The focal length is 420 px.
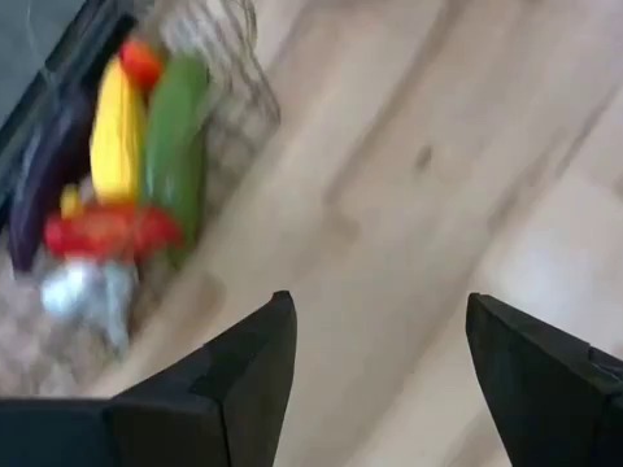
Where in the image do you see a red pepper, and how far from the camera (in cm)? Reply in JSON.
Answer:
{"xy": [109, 234], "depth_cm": 28.5}

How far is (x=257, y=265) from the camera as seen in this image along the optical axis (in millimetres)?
321

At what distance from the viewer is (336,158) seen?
31.4 cm

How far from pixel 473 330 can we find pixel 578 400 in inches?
1.59

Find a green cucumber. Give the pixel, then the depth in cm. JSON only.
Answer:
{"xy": [174, 135], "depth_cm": 30.7}

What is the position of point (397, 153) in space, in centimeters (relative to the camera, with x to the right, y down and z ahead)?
(6.3, -5.8, 30.2)

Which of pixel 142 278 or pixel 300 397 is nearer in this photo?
pixel 300 397

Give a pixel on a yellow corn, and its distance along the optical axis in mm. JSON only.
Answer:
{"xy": [116, 130], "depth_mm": 322}

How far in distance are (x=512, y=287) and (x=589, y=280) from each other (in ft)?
0.160

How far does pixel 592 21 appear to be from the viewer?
10.80 inches

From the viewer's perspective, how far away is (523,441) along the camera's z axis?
7.6 cm

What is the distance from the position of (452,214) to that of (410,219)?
1.14 inches

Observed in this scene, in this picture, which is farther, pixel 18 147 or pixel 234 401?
pixel 18 147

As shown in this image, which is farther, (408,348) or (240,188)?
(240,188)

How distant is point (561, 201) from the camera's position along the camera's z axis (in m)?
0.268

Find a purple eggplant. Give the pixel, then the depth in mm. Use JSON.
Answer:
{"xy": [47, 170], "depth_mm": 337}

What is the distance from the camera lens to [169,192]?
11.91 inches

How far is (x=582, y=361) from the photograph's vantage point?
0.065m

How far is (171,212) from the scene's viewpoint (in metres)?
0.302

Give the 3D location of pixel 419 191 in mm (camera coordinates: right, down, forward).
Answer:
(77, -30, 295)

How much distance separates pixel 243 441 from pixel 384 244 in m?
0.238
